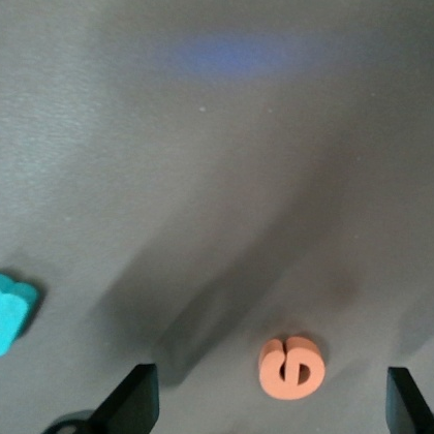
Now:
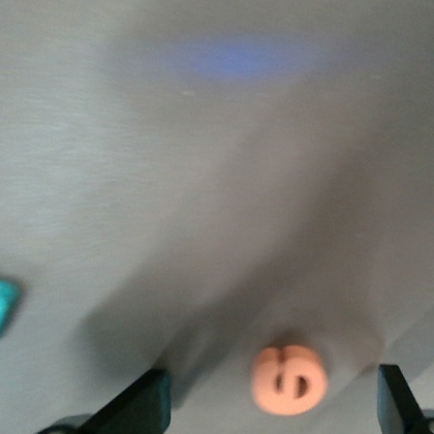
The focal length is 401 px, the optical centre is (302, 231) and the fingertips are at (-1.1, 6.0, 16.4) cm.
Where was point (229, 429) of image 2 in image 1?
[235, 413]
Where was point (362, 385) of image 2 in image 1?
[357, 370]
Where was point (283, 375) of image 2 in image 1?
[286, 363]
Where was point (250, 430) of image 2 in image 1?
[254, 413]
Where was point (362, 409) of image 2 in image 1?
[358, 392]
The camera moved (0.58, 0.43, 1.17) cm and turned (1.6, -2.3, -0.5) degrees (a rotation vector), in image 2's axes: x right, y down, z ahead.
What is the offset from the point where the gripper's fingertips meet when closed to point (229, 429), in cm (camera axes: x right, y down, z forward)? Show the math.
Match in image 1: (235, 413)
Lens distortion: small
With the camera's turn undone = (235, 413) rotated by (-1.6, 2.3, 0.5) degrees = (249, 425)
Shift in x = 249 - 229 = 20 px
Pixels from centre = 249 - 302 = -53 px
Depth = (focal length · move right - pixels from centre · move ahead) / shift = (401 · 0.58 - (-53) · 1.17) / 20 = (232.58 - (-62.01)) / 20 = 294.59 / 20 = 14.7 cm
Right of the camera = (x - centre x) · depth / focal length = (229 - 302) · 14.7 / 401 = -2.7 cm
Down from the camera = (y - centre y) · depth / focal length = (429 - 231) · 14.7 / 401 = 7.3 cm
Offset = (right, down, depth) - fingertips = (-2.7, 7.3, 14.7) - (-1.1, 6.0, 16.4) = (-1.6, 1.3, -1.7) cm
Would the fingertips close on that exact spot? maybe
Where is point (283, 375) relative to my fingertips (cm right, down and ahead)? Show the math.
Match in image 1: (286, 363)
Lens distortion: small
With the camera's turn undone = (286, 363) rotated by (-1.6, 2.3, 0.5) degrees = (301, 375)
Shift in x = 301 - 283 = 18 px
Pixels from centre = 301 - 302 = -1 px
Depth = (focal length · move right - pixels from centre · move ahead) / shift = (401 · 0.58 - (-1) · 1.17) / 18 = (232.58 - (-1.17)) / 18 = 233.75 / 18 = 13.0 cm
Right of the camera = (x - centre x) · depth / focal length = (283 - 302) · 13.0 / 401 = -0.6 cm
Down from the camera = (y - centre y) · depth / focal length = (375 - 231) · 13.0 / 401 = 4.7 cm
Offset = (right, down, depth) - fingertips = (-0.6, 4.7, 13.0) - (-1.1, 6.0, 16.4) = (0.5, -1.3, -3.4) cm
Would the fingertips close on that exact spot? maybe
